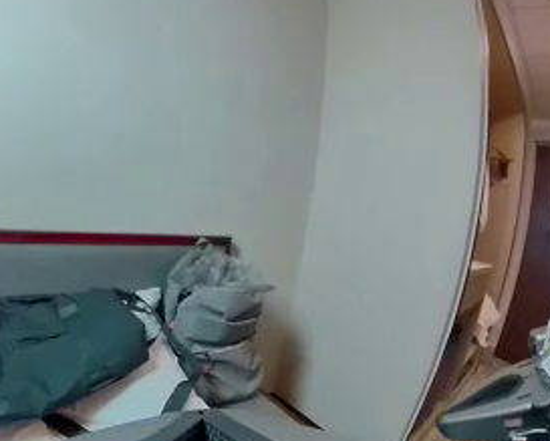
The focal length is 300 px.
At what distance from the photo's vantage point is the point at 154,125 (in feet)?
2.745

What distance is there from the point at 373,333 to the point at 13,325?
1179 mm

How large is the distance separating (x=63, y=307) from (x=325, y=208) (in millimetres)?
1078

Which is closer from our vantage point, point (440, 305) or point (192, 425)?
point (192, 425)

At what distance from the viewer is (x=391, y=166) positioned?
1.160m

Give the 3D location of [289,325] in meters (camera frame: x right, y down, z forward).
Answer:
(0.080, 0.499, 1.429)

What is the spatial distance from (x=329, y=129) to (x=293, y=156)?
227 millimetres

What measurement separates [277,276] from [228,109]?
70.5cm

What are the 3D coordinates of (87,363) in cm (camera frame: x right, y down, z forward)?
(-33.5, 26.4, 44.9)

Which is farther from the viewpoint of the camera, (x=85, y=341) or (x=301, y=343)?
(x=301, y=343)

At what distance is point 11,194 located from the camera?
0.573m

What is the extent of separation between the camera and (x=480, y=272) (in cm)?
129.6

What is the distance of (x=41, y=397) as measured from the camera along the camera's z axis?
1.197 ft

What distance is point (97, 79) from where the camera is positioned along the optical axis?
2.308 ft

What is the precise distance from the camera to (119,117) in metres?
0.760

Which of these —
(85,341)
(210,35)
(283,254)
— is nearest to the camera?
(85,341)

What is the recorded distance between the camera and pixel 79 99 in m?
0.675

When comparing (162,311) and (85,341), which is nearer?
(85,341)

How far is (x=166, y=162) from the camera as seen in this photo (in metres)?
0.877

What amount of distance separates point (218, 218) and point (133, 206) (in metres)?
0.310

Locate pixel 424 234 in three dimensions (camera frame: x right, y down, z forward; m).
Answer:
(0.521, 0.041, 1.061)

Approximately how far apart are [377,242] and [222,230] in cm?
58.7

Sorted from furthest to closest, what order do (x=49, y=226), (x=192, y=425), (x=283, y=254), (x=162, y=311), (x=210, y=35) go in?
(x=283, y=254)
(x=210, y=35)
(x=162, y=311)
(x=49, y=226)
(x=192, y=425)
